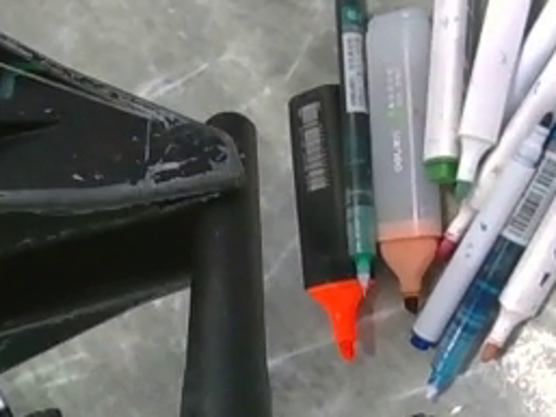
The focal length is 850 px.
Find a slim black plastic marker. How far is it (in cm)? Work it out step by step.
Location: (226, 405)
Endpoints: (187, 361), (267, 361)
Span in the image = 267 − 187 = 80 px
Physical span ≈ 1.4 cm
Depth = focal length × physical span / span in the image = 850 × 1.4 / 80 = 14.9 cm
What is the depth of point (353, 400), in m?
0.32
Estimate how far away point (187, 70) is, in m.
0.36
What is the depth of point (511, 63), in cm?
26.5
